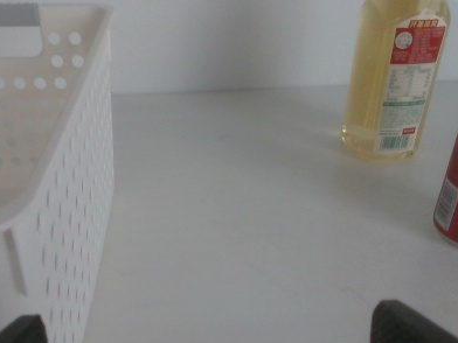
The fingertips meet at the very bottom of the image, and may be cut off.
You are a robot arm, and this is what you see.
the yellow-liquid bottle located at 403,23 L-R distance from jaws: Right by 15.0 cm.
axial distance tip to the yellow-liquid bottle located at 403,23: 31.7 cm.
